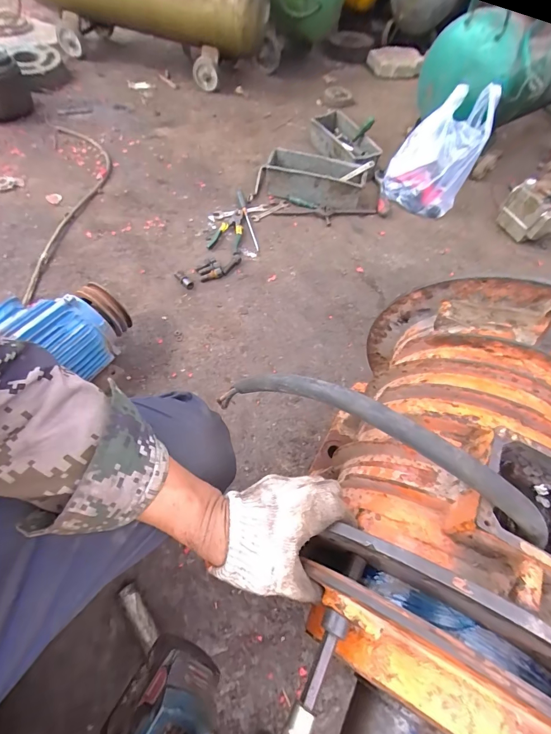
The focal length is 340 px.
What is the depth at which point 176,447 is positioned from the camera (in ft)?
1.36

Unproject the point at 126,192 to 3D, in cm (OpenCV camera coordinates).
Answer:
(-48.6, -56.8, 112.0)

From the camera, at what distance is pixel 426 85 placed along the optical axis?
989 millimetres

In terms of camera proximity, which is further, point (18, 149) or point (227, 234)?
point (18, 149)

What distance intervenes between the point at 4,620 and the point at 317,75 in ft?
6.04

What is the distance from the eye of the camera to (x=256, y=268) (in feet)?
3.10

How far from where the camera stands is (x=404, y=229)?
104.0 centimetres

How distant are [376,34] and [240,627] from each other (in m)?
2.13

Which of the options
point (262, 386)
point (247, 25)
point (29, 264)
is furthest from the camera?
point (247, 25)

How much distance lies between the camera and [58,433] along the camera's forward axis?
283 mm

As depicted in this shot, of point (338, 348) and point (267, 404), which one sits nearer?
point (267, 404)

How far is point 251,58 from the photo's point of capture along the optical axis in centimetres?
134.3

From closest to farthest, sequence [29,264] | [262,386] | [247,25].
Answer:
[262,386] < [29,264] < [247,25]

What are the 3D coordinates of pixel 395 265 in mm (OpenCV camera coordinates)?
(341, -290, 978)

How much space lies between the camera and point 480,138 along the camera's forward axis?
0.89 metres

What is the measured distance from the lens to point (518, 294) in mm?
437

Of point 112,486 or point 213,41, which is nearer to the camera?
point 112,486

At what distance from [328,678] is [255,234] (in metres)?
1.00

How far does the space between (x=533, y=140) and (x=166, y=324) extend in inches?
66.53

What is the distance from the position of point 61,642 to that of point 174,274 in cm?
76.5

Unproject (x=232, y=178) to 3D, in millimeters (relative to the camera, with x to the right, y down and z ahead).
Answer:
(-145, -638, 1162)

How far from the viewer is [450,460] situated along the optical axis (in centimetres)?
26.6

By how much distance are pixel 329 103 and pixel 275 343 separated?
1.15 meters
